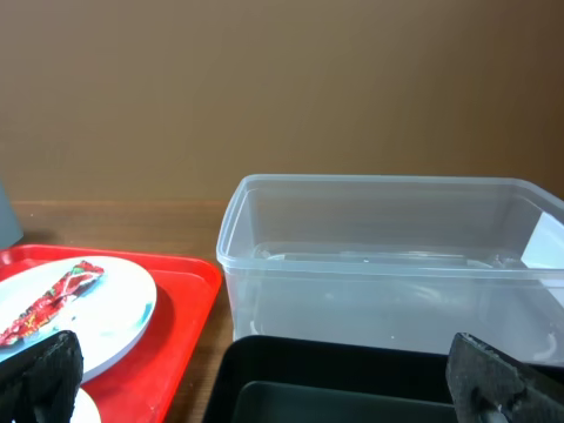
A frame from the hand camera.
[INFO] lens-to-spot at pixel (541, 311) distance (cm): 29.0
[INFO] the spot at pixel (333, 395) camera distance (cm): 29.6
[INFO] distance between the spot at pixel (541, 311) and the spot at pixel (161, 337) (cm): 31.2
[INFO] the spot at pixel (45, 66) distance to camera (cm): 54.1
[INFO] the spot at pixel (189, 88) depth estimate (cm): 55.5
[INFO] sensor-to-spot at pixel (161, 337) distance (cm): 34.8
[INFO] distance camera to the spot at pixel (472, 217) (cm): 43.1
